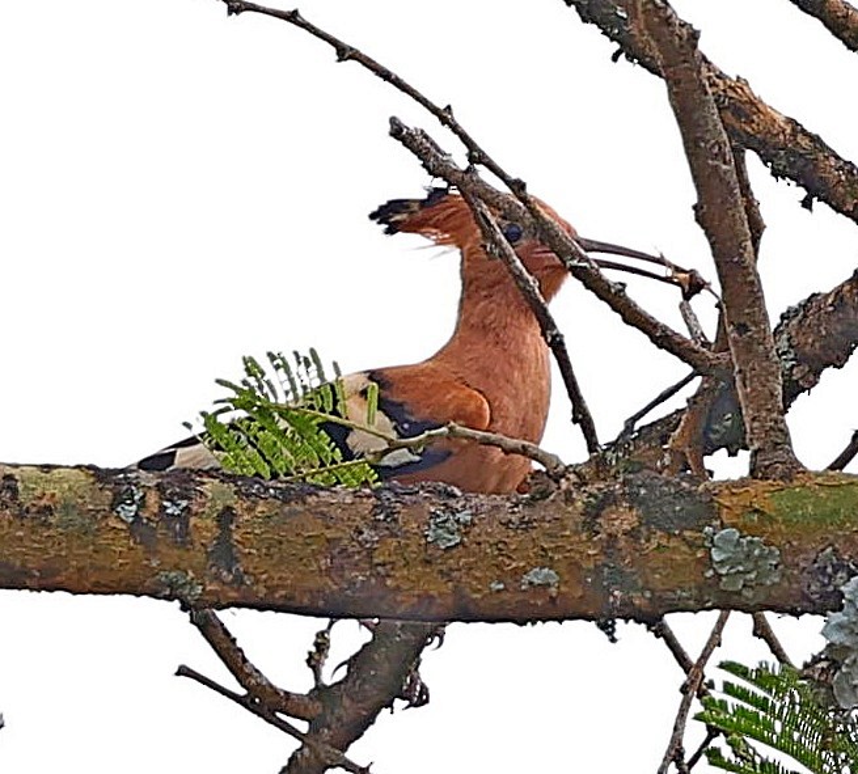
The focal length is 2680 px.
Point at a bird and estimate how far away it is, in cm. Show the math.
Location: (459, 368)
Opposite edges: (160, 470), (573, 231)
Apparent size = √((573 - 160)² + (470 - 231)²) = 477 px
True size ≈ 19.7 cm
Depth = focal length · true size / apparent size = 2680 · 19.7 / 477 = 110.7 cm
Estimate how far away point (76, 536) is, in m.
0.69
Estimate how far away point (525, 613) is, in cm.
69.0
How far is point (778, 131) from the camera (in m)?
0.88
